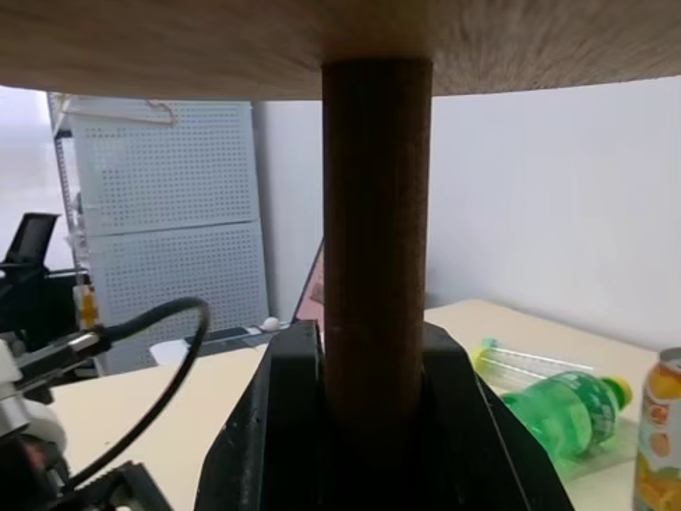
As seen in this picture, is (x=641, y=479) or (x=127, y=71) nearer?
(x=127, y=71)

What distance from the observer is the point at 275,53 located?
60mm

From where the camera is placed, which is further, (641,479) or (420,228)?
(641,479)

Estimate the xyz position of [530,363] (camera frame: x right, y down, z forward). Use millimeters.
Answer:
(184, 106, 545)

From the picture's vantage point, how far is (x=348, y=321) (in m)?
0.06

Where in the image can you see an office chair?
(24,250)

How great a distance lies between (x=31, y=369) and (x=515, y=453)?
160 mm

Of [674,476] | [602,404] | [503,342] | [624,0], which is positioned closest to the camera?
[624,0]

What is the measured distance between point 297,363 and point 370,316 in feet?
0.05

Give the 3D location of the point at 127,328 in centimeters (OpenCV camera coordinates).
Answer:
(-8.0, 2.8, 20.1)

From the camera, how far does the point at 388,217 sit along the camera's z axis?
2.47 inches

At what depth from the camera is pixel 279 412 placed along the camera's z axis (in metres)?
0.06

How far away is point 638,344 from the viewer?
0.65 m

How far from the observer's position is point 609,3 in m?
0.05

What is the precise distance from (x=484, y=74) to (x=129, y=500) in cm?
18.5

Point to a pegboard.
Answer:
[156,215]

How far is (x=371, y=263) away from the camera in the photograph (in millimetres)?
63

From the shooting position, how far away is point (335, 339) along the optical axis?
0.215ft
